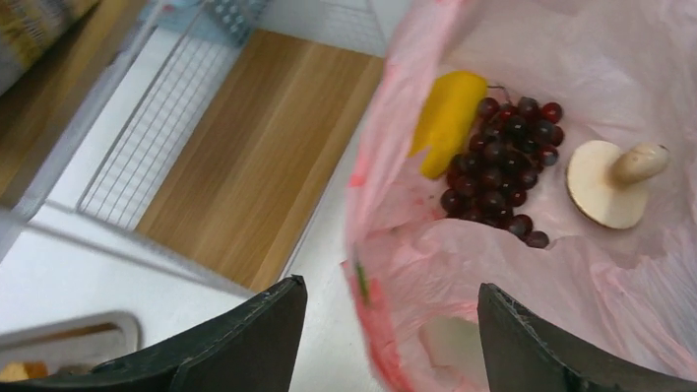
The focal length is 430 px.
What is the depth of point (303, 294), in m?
0.151
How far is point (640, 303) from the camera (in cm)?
22.5
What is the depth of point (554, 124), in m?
0.370
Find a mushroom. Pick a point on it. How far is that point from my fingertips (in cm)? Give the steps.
Where the fingertips would meet: pixel (389, 290), depth: about 14.9 cm
Mushroom: pixel (611, 177), depth: about 35.0 cm
Forward = object depth - fingertip depth = 35.0 - 14.9 = 20.1 cm
Right of the fingertips: about 17.6 cm
Down from the fingertips: about -7.0 cm
Total distance = sqrt(forward^2 + right^2 + down^2) = sqrt(20.1^2 + 17.6^2 + (-7.0)^2) = 27.6 cm
